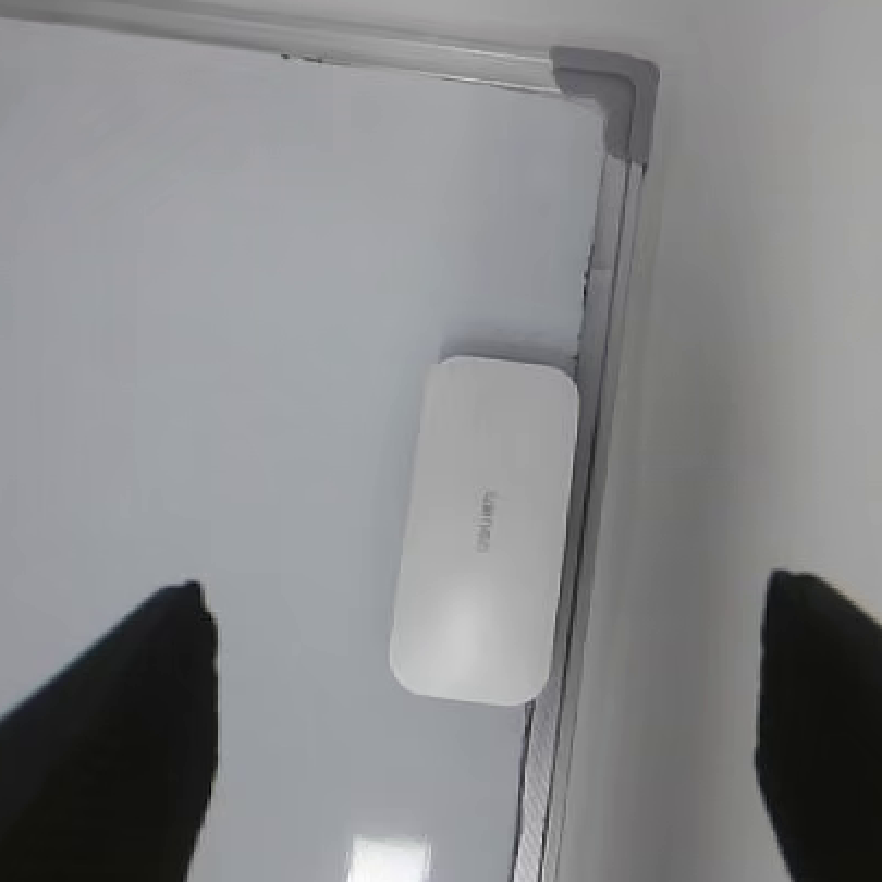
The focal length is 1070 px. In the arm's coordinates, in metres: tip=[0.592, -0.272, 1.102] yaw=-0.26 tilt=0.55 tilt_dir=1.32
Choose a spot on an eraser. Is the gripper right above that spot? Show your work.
Eraser: at (486, 528)
Going straight down, the gripper lands at: (473, 587)
Error right in the picture ~ 0.005 m
Error up in the picture ~ 0.023 m
Picture right, in the arm's axes = (cos(yaw), sin(yaw)) = (cos(-0.26), sin(-0.26)) = (0.966, -0.257)
Picture up, in the arm's axes = (-sin(yaw), cos(yaw)) = (0.257, 0.966)
Move = error right * picture right + error up * picture up = 0.005 * (0.966, -0.257) + 0.023 * (0.257, 0.966) = (0.011, 0.021) m
Goal = tip + move = (0.592, -0.272) + (0.011, 0.021) = (0.603, -0.251) m
Length of the move = sqrt(0.011**2 + 0.021**2) = 0.024 m
Lined up (within 0.02 m)? 0.024 >= 0.02, so no
